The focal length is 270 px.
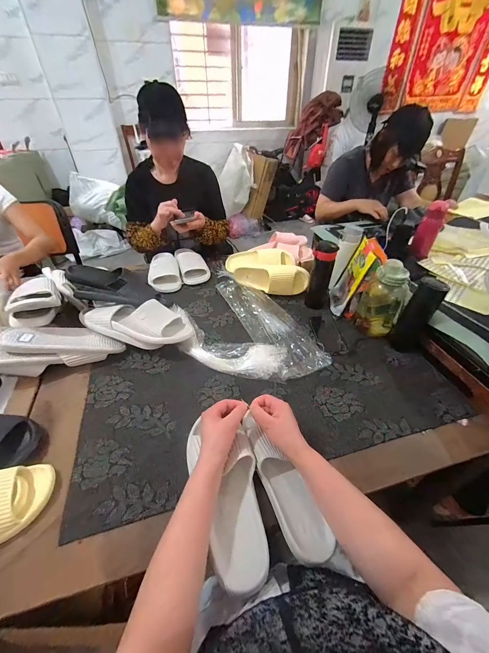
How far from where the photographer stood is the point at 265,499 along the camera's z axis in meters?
0.460

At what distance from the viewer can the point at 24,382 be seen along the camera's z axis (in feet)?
2.121

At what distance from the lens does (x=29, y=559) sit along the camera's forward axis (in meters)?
0.398

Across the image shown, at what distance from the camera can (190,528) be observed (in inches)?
14.69

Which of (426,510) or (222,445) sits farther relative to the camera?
(426,510)

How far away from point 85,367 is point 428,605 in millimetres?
744

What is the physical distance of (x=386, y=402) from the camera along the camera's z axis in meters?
0.616

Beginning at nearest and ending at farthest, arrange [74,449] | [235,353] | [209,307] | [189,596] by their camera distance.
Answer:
[189,596]
[74,449]
[235,353]
[209,307]

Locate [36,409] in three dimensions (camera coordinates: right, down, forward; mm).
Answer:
(-457, 183, 587)

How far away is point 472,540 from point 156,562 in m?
1.189

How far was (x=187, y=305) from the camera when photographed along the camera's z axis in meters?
0.890

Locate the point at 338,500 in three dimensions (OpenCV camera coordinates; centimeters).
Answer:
(13.8, 25.4, 39.2)

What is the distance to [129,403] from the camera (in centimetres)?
60.2

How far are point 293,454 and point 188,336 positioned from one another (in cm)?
40.6

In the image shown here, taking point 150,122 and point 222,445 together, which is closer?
point 222,445

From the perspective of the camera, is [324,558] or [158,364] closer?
[324,558]

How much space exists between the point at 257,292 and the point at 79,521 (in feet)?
2.406

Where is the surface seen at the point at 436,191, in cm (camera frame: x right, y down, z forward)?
(142.5, -99.9, 199.0)

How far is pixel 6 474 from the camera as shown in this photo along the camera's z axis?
1.461ft

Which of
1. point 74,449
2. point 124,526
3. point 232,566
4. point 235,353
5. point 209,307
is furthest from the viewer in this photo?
point 209,307

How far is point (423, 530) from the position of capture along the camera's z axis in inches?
38.02

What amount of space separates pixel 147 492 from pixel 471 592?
3.621 ft

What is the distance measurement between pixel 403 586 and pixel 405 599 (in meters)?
0.012
